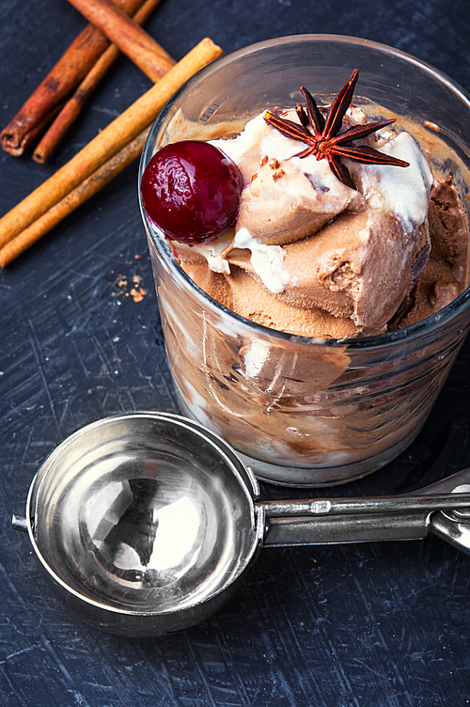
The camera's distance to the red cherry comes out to 21 cm.
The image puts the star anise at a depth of 22 cm.
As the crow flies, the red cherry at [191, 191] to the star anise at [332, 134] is 3 cm.
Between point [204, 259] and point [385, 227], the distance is 4 cm.
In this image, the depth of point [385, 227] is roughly 21 cm.
